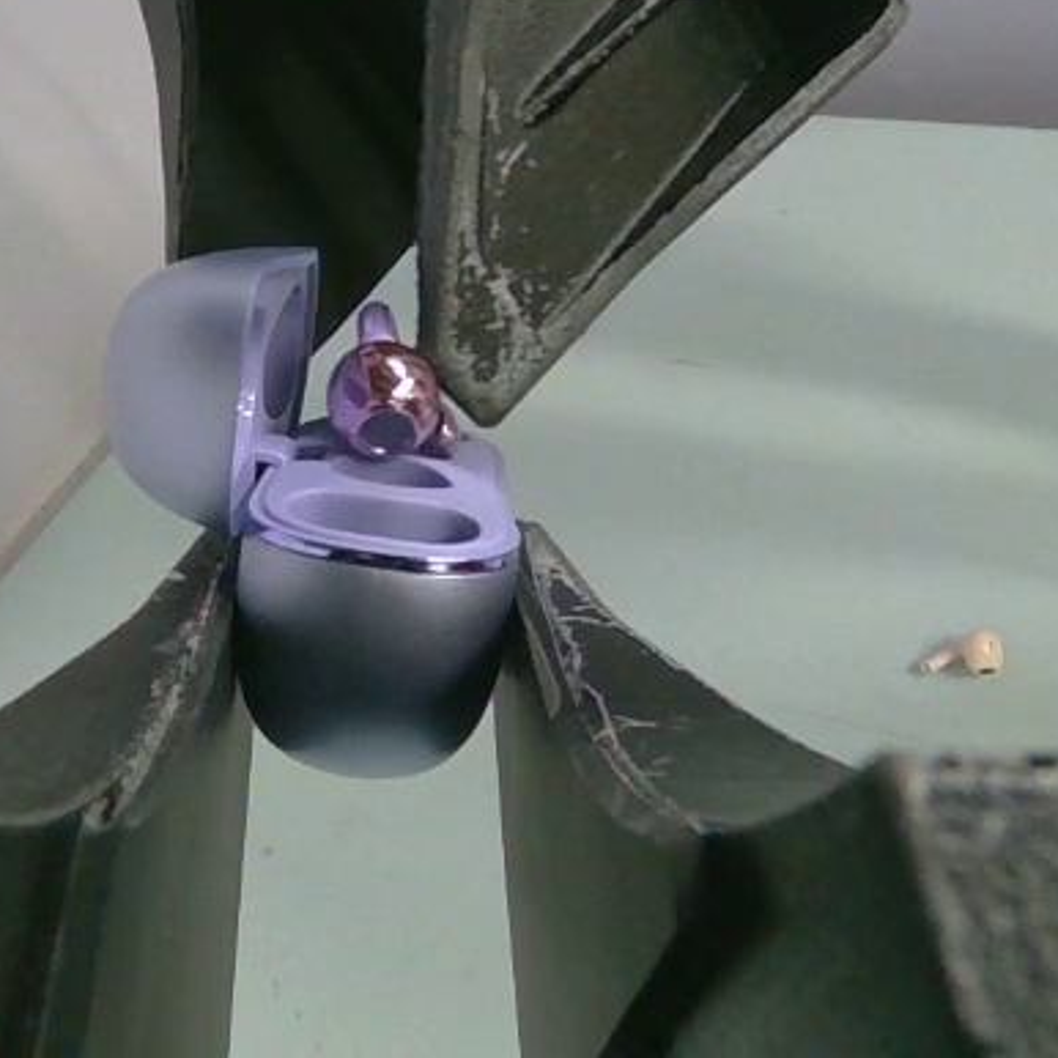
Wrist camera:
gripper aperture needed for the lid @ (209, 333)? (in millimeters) 22 millimeters
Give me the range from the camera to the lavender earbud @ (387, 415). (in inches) 5 inches
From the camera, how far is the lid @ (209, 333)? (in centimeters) 13 centimeters
